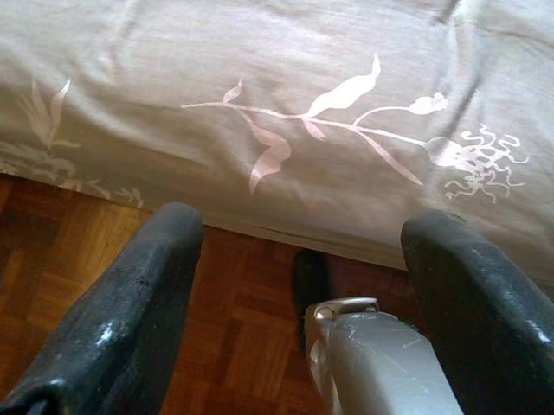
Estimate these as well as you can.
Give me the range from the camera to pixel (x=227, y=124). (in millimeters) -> 256 millimetres
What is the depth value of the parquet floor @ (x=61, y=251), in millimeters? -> 726 millimetres
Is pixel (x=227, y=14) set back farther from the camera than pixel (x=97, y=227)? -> no
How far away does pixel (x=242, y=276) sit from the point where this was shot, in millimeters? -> 694 millimetres
